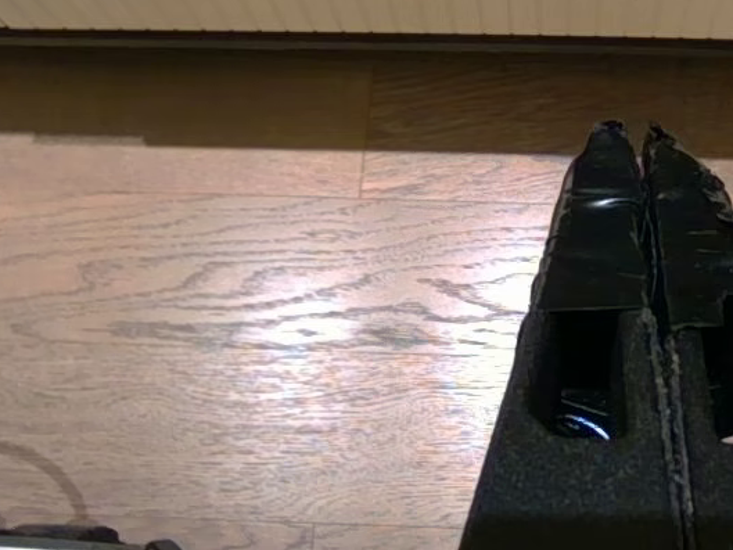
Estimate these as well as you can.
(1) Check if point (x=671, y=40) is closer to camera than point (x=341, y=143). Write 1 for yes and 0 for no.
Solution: 1
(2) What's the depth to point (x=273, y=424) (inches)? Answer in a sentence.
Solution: It's roughly 28.7 in from the lens.
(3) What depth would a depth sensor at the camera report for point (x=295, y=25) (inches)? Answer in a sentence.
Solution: It's roughly 26.5 in from the lens.
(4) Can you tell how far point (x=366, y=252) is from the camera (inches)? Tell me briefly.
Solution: Depth: 29.3 in.
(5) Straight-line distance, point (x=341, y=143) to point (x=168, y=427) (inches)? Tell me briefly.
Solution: About 10.3 in.
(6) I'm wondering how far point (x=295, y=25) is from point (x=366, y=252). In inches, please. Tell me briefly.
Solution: Roughly 7.4 in in a straight line.
